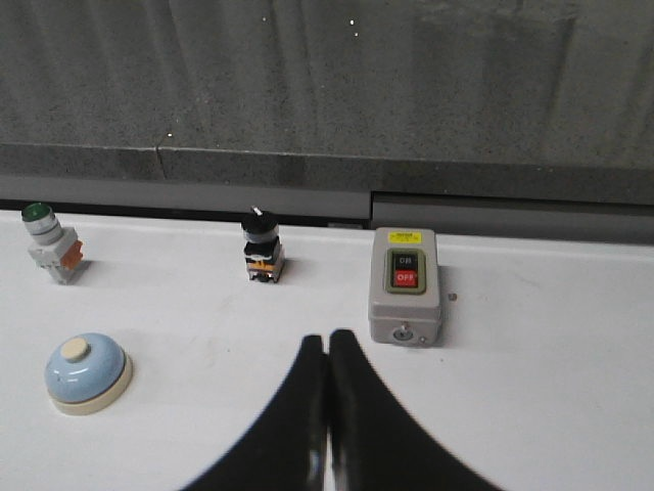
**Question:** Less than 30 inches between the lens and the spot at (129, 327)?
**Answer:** yes

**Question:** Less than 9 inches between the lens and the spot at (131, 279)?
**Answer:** no

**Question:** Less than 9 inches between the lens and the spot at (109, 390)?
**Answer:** no

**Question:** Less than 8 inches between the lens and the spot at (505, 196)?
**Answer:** no

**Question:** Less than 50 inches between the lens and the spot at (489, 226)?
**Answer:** yes

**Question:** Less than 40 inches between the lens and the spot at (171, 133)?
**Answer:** yes

